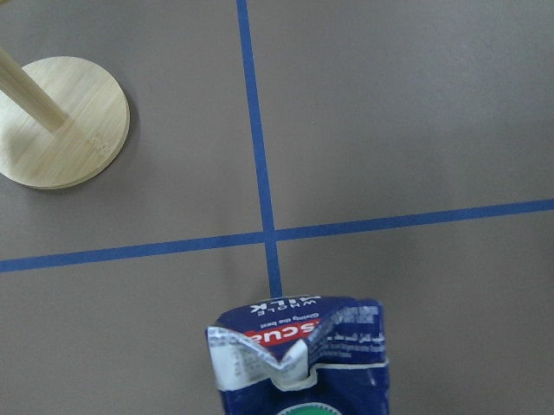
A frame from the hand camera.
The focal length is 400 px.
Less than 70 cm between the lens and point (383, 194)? yes
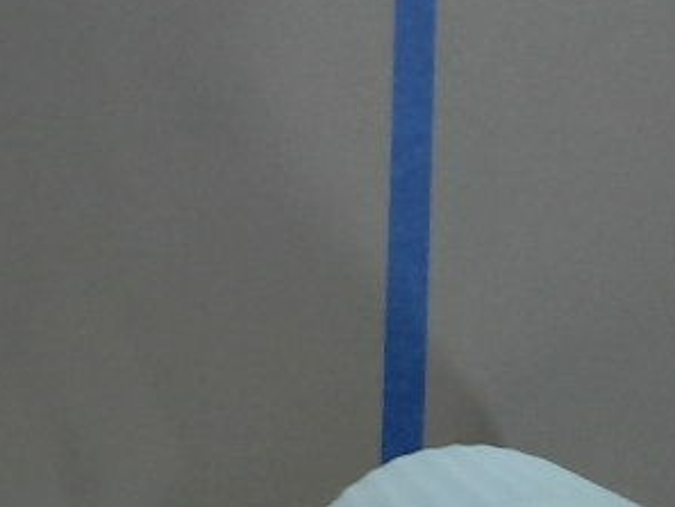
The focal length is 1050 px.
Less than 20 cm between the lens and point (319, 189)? no
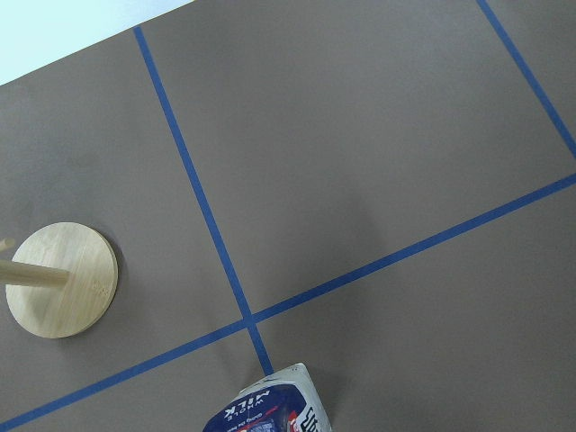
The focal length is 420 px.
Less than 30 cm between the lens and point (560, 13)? no
